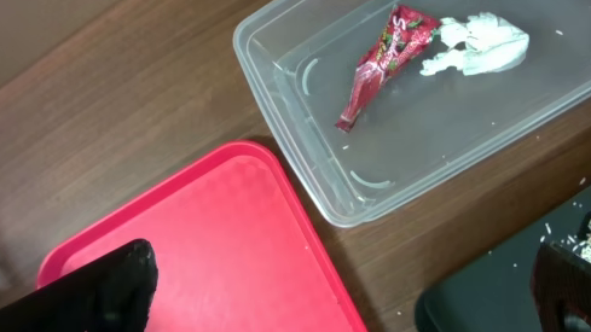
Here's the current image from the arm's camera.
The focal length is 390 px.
Q1. how far left-right is the red wrapper at (404, 40) relative to the hand
Use a full sentence.
A1. I need to move sideways to line up with the red wrapper at (404, 40), and the move is 0.055 m to the right.

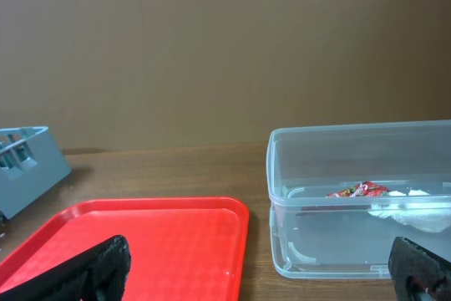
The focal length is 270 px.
Q2. how far left-right is the white tissue at (426, 216) relative to the hand
Use a full sentence.
A2. I need to move sideways to line up with the white tissue at (426, 216), and the move is 0.198 m to the right.

